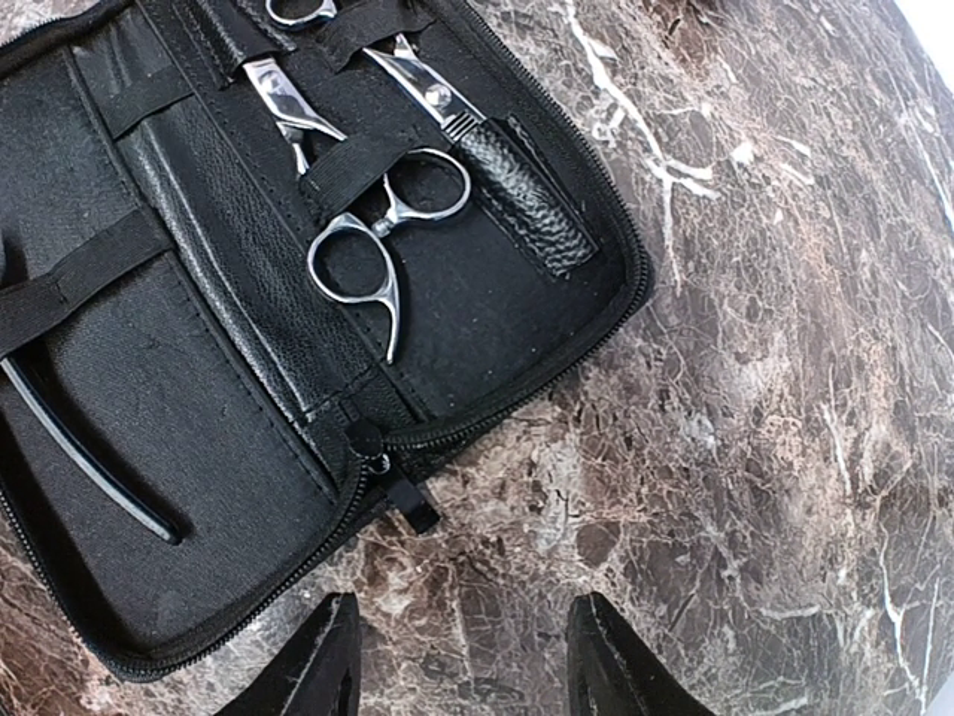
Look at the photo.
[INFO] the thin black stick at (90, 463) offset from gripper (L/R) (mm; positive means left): 99
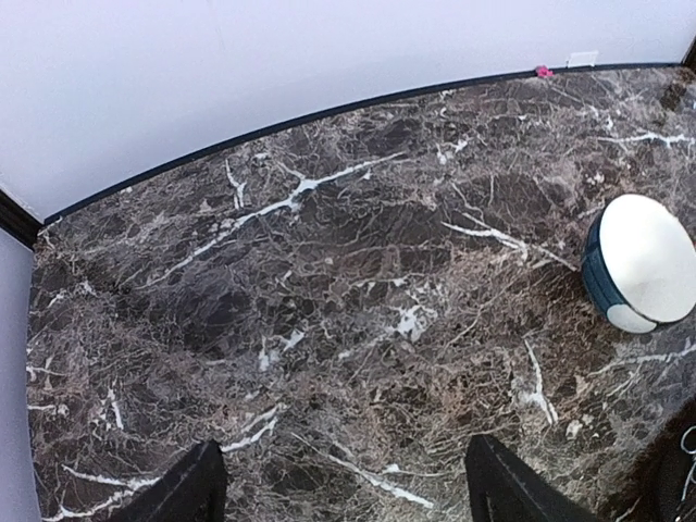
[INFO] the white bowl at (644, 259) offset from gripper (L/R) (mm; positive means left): -268
